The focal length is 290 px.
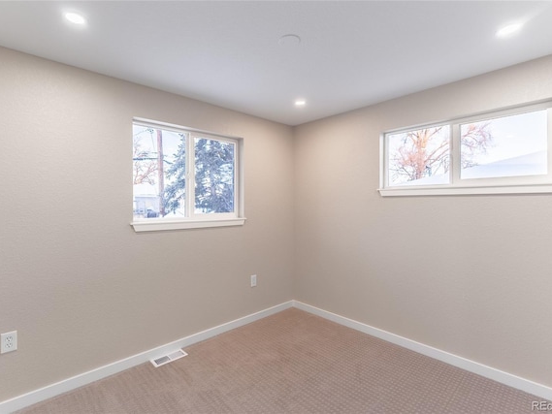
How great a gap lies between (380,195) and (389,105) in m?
0.88

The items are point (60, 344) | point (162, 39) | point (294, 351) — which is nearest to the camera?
point (162, 39)

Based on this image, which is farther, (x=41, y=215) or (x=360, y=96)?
(x=360, y=96)

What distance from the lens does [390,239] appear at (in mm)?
2751

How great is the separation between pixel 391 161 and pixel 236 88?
5.45 ft

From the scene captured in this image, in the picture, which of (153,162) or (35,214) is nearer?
(35,214)

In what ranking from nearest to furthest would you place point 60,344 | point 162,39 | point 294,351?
1. point 162,39
2. point 60,344
3. point 294,351

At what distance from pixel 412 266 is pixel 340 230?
851 mm

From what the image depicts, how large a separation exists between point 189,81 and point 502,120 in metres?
2.50

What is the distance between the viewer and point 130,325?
2.39 m

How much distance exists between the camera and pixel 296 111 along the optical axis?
10.3 ft

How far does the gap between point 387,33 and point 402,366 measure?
8.08ft

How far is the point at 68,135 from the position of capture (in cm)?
210

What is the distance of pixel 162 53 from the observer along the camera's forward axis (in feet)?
6.33

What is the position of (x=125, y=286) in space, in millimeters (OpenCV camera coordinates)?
(-1216, 646, 2355)

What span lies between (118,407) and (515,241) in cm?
297

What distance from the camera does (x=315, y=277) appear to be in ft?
11.4

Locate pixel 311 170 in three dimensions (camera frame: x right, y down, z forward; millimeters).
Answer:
(442, -448, 3481)

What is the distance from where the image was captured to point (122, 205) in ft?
7.70

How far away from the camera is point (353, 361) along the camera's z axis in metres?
2.41

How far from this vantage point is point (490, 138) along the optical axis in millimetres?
2233

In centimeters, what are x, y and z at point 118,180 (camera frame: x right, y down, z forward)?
(-126, -21, 233)

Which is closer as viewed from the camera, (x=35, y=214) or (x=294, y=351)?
(x=35, y=214)
